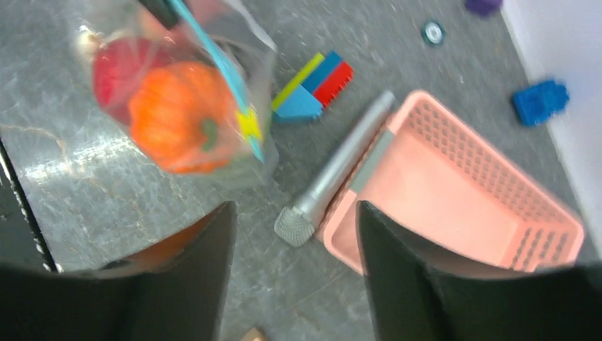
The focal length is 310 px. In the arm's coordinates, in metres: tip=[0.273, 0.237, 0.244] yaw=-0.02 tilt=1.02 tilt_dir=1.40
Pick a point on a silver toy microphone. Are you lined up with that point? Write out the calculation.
Silver toy microphone: pixel (341, 160)
Going straight down, the gripper lands at: (252, 206)
Error right in the image ≈ 0.103 m
Error up in the image ≈ 0.057 m
Image right, in the arm's axes = (cos(yaw), sin(yaw)) = (cos(-0.02), sin(-0.02)) = (1.000, -0.020)
Image up, in the arm's axes = (-sin(yaw), cos(yaw)) = (0.020, 1.000)
Move = error right × image right + error up × image up = 0.103 × (1.000, -0.020) + 0.057 × (0.020, 1.000) = (0.104, 0.055) m
New position = tip + move = (0.273, 0.237) + (0.104, 0.055) = (0.377, 0.292) m
Distance to move = √(0.104² + 0.055²) = 0.118 m
Lined up (within 0.02 m)? 0.118 ≥ 0.02, so no
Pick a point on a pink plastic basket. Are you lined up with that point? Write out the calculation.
Pink plastic basket: pixel (454, 185)
Going straight down, the gripper lands at: (252, 206)
Error right in the image ≈ 0.286 m
Error up in the image ≈ 0.031 m
Image right, in the arm's axes = (cos(yaw), sin(yaw)) = (cos(-0.02), sin(-0.02)) = (1.000, -0.020)
Image up, in the arm's axes = (-sin(yaw), cos(yaw)) = (0.020, 1.000)
Move = error right × image right + error up × image up = 0.286 × (1.000, -0.020) + 0.031 × (0.020, 1.000) = (0.287, 0.025) m
New position = tip + move = (0.273, 0.237) + (0.287, 0.025) = (0.560, 0.262) m
Distance to move = √(0.287² + 0.025²) = 0.288 m
Lined up (within 0.02 m)? 0.288 ≥ 0.02, so no
